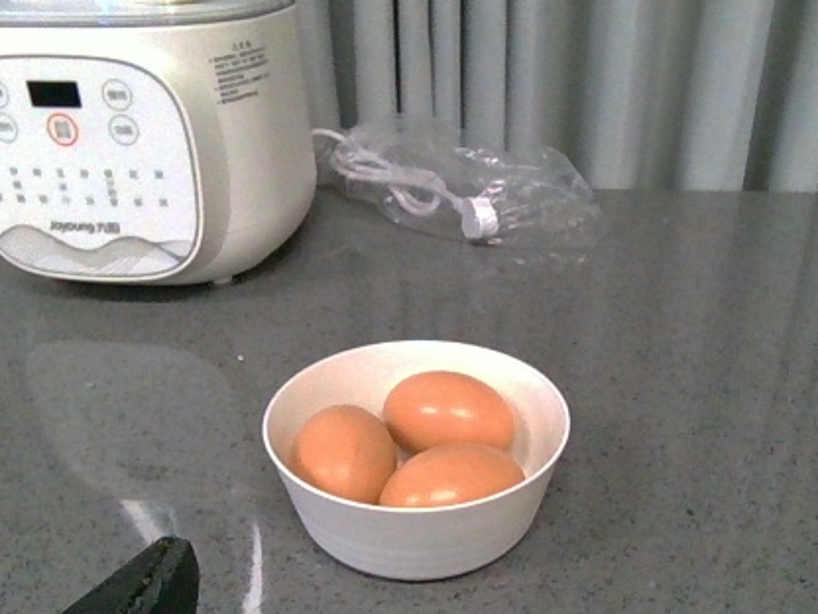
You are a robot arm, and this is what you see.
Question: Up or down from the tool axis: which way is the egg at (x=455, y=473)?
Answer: Go down.

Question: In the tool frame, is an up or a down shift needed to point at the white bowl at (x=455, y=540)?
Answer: You'd move down.

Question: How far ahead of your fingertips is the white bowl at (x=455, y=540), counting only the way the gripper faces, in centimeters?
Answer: 13.6 centimeters along the approach axis.

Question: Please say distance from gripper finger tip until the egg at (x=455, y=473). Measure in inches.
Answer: 7.1 inches away.

